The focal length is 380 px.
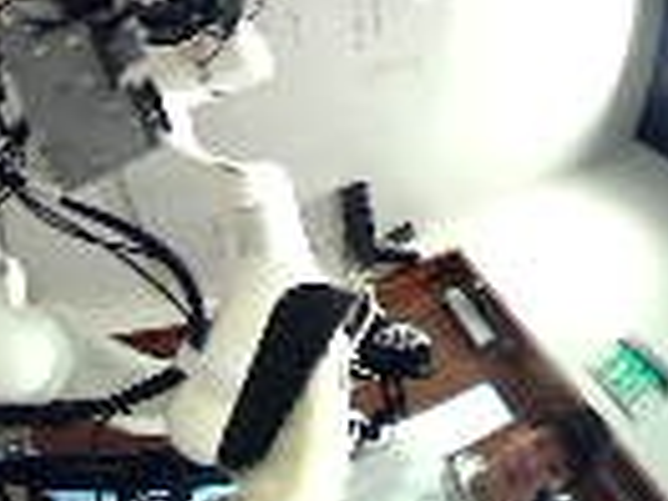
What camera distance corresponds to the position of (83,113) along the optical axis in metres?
0.120

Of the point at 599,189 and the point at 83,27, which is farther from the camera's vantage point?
the point at 599,189

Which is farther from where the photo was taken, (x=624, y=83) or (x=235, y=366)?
(x=624, y=83)

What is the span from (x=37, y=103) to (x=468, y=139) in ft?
5.334

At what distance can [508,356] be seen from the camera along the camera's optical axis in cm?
150.8

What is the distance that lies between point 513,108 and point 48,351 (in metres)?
1.720

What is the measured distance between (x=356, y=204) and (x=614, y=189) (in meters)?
1.472

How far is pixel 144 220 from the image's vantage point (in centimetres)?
130.4

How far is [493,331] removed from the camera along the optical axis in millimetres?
1581

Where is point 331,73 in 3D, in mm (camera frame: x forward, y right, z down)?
(1126, -2, -546)

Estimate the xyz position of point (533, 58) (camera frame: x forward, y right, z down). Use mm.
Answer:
(1368, 863, -712)

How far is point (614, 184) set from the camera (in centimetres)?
189.4

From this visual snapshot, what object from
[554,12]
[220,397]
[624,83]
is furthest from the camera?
[624,83]

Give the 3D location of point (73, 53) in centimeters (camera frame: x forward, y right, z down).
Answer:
(11.0, -9.8, -6.3)

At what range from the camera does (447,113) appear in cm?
140.6

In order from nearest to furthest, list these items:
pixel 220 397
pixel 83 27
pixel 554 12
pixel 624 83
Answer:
pixel 83 27 < pixel 220 397 < pixel 554 12 < pixel 624 83

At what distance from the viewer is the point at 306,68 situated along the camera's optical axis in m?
1.087

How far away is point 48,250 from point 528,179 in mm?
2180

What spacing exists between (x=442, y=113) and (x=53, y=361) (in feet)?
4.650

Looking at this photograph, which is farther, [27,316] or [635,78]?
[635,78]

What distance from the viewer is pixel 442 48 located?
1.192 meters

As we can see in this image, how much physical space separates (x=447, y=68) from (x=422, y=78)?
0.367 ft

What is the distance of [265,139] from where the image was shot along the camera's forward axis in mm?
1230
